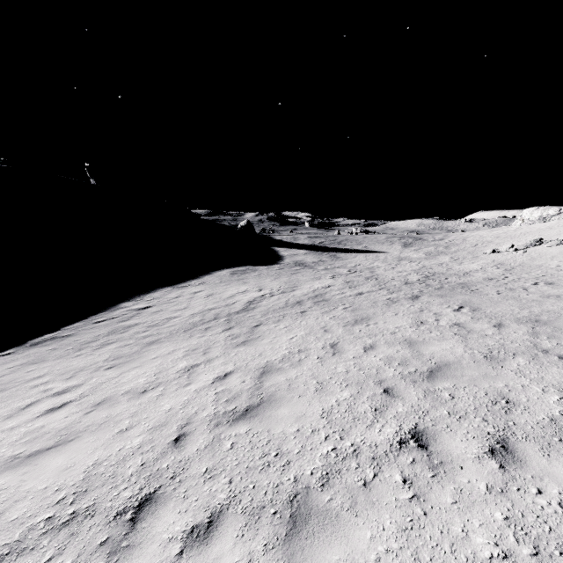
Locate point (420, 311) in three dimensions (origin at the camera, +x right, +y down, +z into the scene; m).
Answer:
(5.32, 1.16, 10.73)

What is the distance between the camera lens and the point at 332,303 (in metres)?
13.4

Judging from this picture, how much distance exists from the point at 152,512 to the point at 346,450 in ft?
9.40

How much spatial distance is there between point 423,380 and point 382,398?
3.80 feet

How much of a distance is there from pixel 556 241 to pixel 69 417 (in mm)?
33480

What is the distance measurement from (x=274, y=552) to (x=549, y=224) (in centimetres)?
4698

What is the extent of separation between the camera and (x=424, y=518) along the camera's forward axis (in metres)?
3.22

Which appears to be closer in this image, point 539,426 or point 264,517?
point 264,517

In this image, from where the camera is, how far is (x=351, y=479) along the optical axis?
152 inches

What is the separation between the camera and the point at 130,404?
6.80 meters

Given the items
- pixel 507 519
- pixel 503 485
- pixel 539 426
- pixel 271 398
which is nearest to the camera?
pixel 507 519

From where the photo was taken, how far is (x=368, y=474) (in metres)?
3.90

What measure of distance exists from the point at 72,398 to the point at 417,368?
8.83m

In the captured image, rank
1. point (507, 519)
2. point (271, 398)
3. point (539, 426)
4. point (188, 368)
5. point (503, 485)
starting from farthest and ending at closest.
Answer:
point (188, 368), point (271, 398), point (539, 426), point (503, 485), point (507, 519)

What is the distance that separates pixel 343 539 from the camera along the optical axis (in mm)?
3137

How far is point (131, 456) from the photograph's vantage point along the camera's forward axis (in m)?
4.98

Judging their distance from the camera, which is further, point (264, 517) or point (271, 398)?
point (271, 398)

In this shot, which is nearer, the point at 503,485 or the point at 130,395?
the point at 503,485

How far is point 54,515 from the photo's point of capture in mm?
4008

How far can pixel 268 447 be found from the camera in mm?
4715

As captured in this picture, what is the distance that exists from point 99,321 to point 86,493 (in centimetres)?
1227

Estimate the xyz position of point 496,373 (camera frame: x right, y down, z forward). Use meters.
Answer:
(4.56, 1.95, 5.96)

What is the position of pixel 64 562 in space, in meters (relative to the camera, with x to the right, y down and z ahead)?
(-2.58, 3.34, 3.34)
